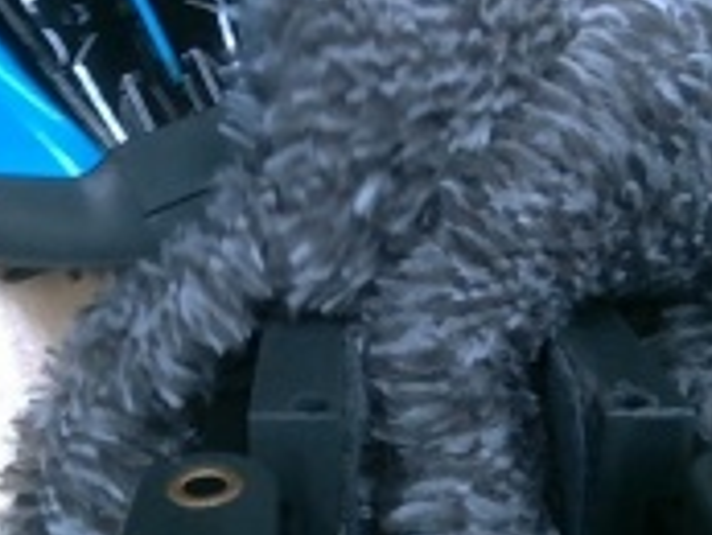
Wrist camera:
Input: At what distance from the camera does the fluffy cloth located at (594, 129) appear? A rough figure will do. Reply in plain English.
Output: I'd estimate 0.08 m.
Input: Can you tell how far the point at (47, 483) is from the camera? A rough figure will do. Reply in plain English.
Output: Looks like 0.09 m.
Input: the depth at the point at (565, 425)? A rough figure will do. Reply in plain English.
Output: Roughly 0.08 m from the viewpoint.
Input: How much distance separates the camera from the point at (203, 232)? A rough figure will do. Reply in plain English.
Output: The depth is 0.09 m.
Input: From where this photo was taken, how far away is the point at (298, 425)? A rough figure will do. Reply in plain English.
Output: 0.07 m from the camera.
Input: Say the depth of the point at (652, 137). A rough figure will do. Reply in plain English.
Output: Roughly 0.08 m from the viewpoint.
